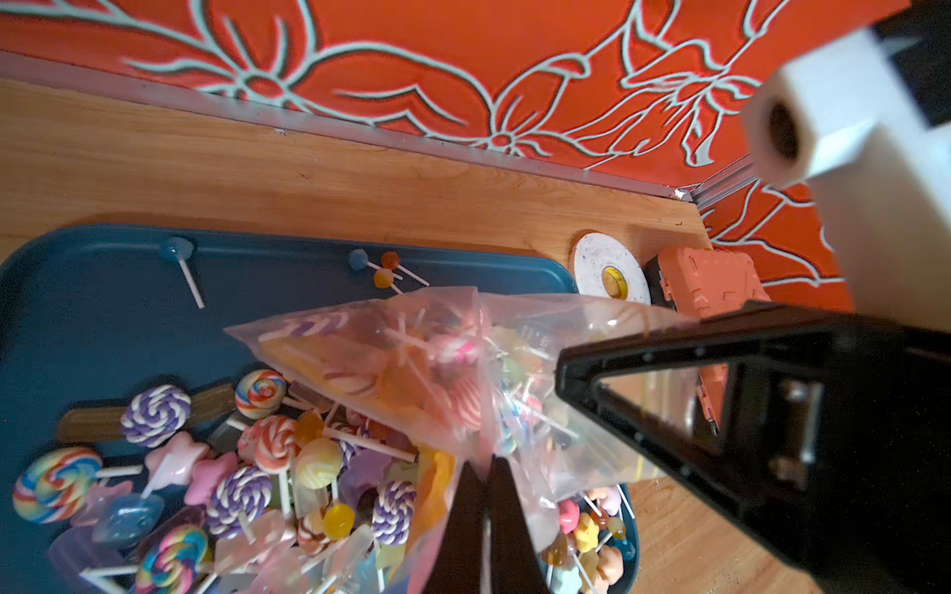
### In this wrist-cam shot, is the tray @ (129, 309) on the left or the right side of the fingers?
left

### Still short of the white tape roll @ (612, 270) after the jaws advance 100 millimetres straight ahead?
yes

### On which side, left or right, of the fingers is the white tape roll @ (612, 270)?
right

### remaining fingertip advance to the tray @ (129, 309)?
~95 millimetres

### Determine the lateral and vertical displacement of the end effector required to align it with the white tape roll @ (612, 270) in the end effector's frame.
right 156 millimetres / down 73 millimetres

